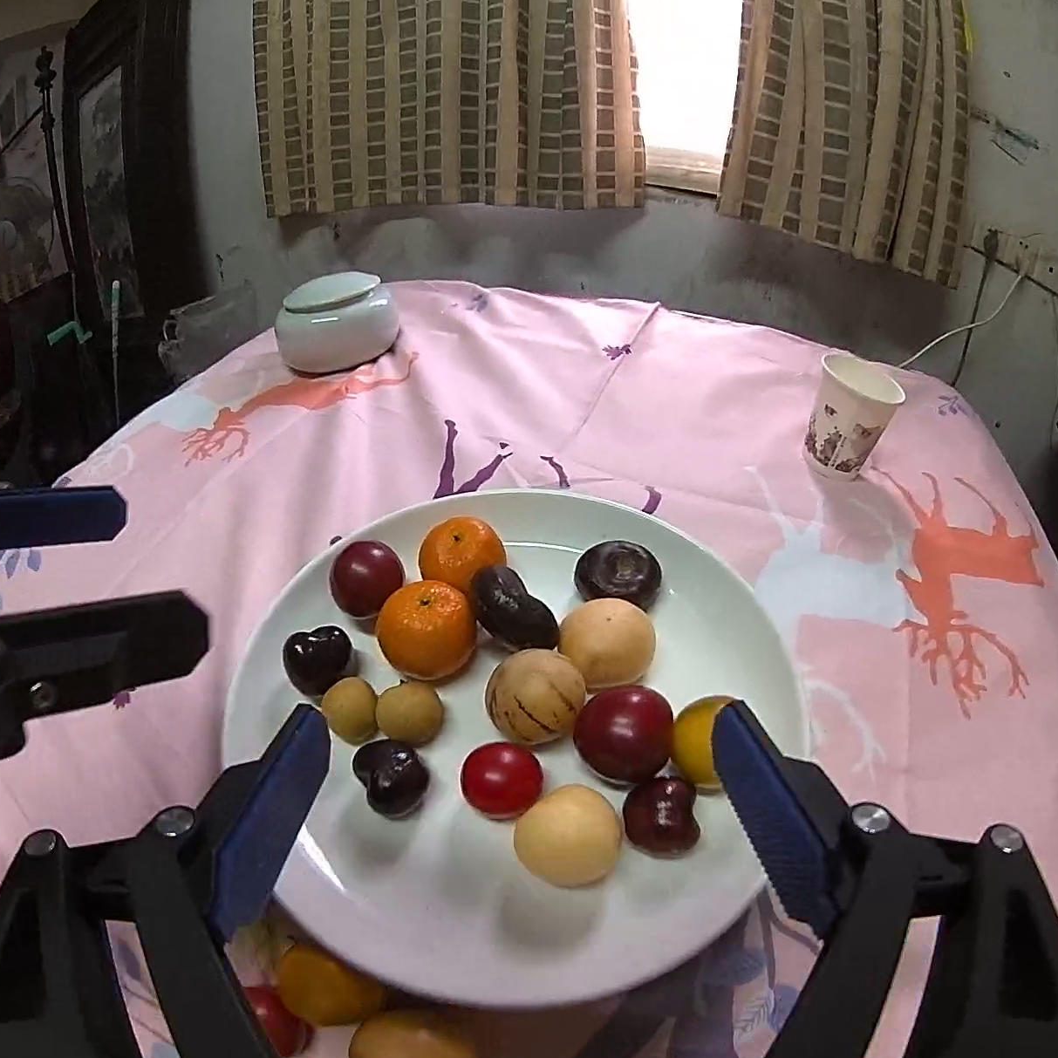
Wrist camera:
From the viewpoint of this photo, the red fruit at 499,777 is 0.190 m away.
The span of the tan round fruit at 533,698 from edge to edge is 0.038 m.
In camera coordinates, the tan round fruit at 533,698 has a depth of 0.205 m.
